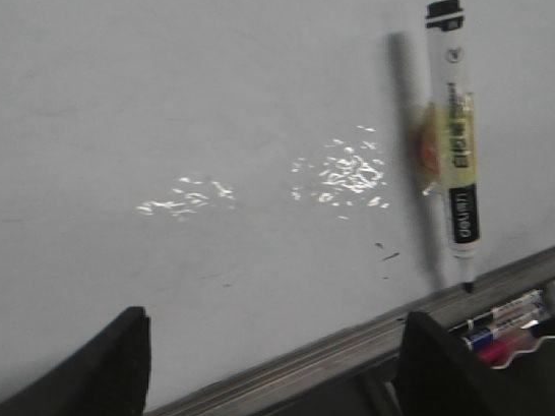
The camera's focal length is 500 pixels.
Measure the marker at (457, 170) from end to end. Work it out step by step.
Physical span ≈ 13.5 cm
Edges: (444, 1), (467, 291)
Span in pixels = √((467 - 444)² + (291 - 1)²) = 291 px
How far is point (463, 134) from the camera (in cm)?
21.9
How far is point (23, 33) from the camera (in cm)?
16.5
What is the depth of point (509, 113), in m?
0.272
